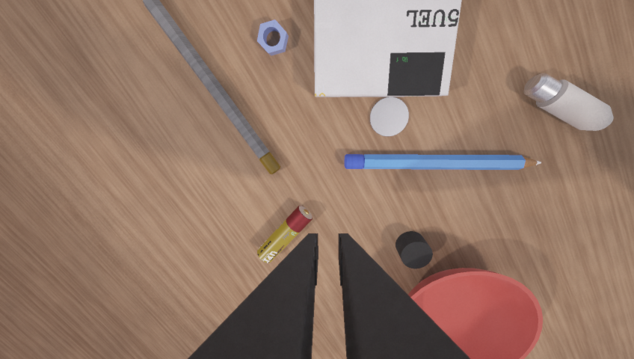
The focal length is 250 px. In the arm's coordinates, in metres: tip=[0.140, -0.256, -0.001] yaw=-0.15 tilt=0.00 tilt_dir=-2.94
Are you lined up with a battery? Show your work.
Battery: at (284, 234)
Where the gripper would land: (328, 203)
Gap right in the image ≈ -0.033 m
Gap up in the image ≈ -0.019 m
Image right, in the arm's axes = (cos(yaw), sin(yaw)) = (cos(-0.15), sin(-0.15)) = (0.989, -0.149)
Image up, in the arm's axes = (-sin(yaw), cos(yaw)) = (0.149, 0.989)
Move = gap right · image right + gap up · image up = -0.033 · (0.989, -0.149) + (-0.019) · (0.149, 0.989) = (-0.035, -0.014) m
New position = tip + move = (0.140, -0.256) + (-0.035, -0.014) = (0.105, -0.270) m
Distance to move = √((-0.035)² + (-0.014)²) = 0.038 m
Lined up (within 0.02 m)? 0.038 ≥ 0.02, so no
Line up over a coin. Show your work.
Coin: at (389, 116)
Where the gripper would land: (328, 203)
Gap right in the image ≈ 0.041 m
Gap up in the image ≈ 0.063 m
Image right, in the arm's axes = (cos(yaw), sin(yaw)) = (cos(-0.15), sin(-0.15)) = (0.989, -0.149)
Image up, in the arm's axes = (-sin(yaw), cos(yaw)) = (0.149, 0.989)
Move = gap right · image right + gap up · image up = 0.041 · (0.989, -0.149) + 0.063 · (0.149, 0.989) = (0.050, 0.056) m
New position = tip + move = (0.140, -0.256) + (0.050, 0.056) = (0.190, -0.200) m
Distance to move = √(0.050² + 0.056²) = 0.075 m
Lined up already (within 0.02 m)? 0.075 ≥ 0.02, so no
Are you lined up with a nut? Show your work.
Nut: at (265, 33)
Where the gripper would land: (328, 203)
Gap right in the image ≈ -0.037 m
Gap up in the image ≈ 0.113 m
Image right, in the arm's axes = (cos(yaw), sin(yaw)) = (cos(-0.15), sin(-0.15)) = (0.989, -0.149)
Image up, in the arm's axes = (-sin(yaw), cos(yaw)) = (0.149, 0.989)
Move = gap right · image right + gap up · image up = -0.037 · (0.989, -0.149) + 0.113 · (0.149, 0.989) = (-0.020, 0.117) m
New position = tip + move = (0.140, -0.256) + (-0.020, 0.117) = (0.120, -0.139) m
Distance to move = √((-0.020)² + 0.117²) = 0.119 m
Lined up (within 0.02 m)? 0.119 ≥ 0.02, so no
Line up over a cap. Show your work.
Cap: at (413, 250)
Where the gripper would land: (328, 203)
Gap right in the image ≈ 0.061 m
Gap up in the image ≈ -0.030 m
Image right, in the arm's axes = (cos(yaw), sin(yaw)) = (cos(-0.15), sin(-0.15)) = (0.989, -0.149)
Image up, in the arm's axes = (-sin(yaw), cos(yaw)) = (0.149, 0.989)
Move = gap right · image right + gap up · image up = 0.061 · (0.989, -0.149) + (-0.030) · (0.149, 0.989) = (0.056, -0.039) m
New position = tip + move = (0.140, -0.256) + (0.056, -0.039) = (0.196, -0.295) m
Distance to move = √(0.056² + (-0.039)²) = 0.068 m
Lined up already (within 0.02 m)? 0.068 ≥ 0.02, so no
